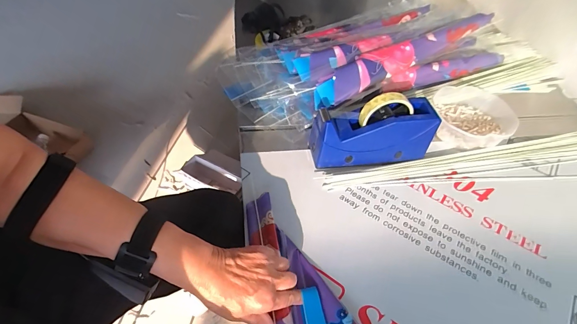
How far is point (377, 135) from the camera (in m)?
0.483
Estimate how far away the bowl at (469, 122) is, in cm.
60.8
